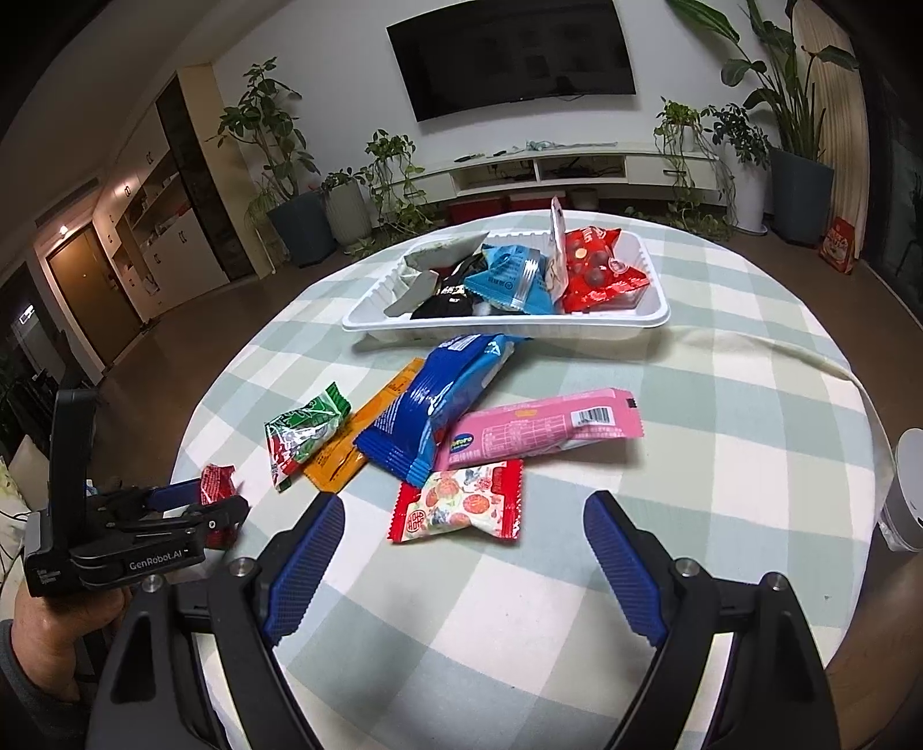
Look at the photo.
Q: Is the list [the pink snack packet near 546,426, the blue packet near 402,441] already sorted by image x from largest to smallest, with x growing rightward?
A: yes
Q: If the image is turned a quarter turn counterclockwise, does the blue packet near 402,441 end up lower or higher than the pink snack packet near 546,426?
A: lower
